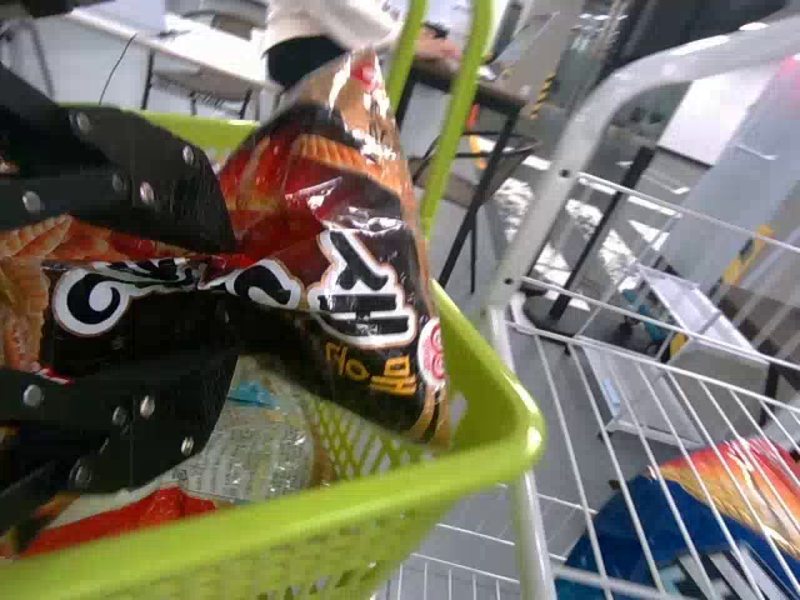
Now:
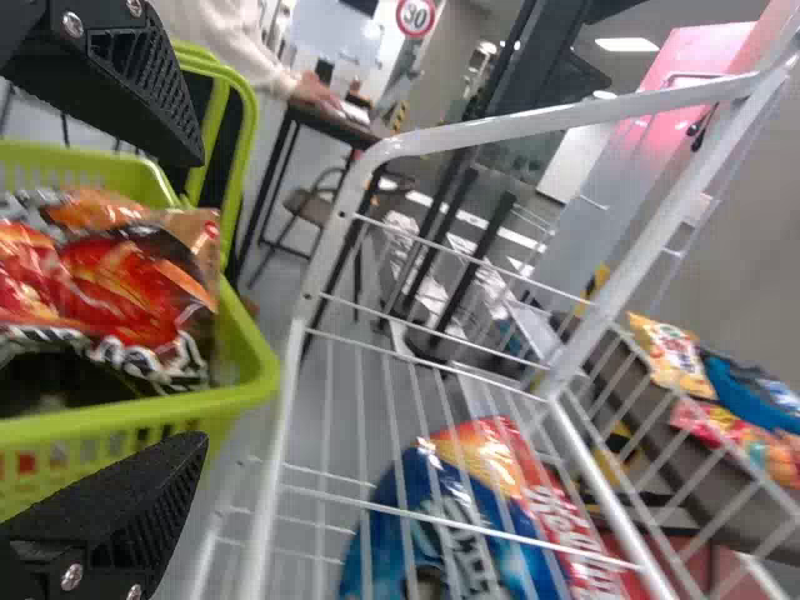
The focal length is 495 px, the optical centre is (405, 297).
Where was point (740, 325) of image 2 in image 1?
out of view
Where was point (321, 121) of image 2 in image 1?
[442, 80]
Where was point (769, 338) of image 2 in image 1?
out of view
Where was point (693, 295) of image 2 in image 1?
out of view
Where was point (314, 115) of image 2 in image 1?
[434, 74]
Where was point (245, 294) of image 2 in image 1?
hidden
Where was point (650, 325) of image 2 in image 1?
out of view
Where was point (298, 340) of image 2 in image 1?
[504, 339]
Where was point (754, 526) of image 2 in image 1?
out of view
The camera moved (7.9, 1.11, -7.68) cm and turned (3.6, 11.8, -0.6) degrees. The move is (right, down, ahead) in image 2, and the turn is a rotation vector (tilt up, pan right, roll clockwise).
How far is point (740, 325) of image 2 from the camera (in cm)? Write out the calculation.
Match in image 1: out of view, so can't triangulate
Depth by eye ≈ 159.3 cm
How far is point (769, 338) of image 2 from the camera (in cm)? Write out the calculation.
Match in image 1: out of view, so can't triangulate
Depth by eye ≈ 160.2 cm
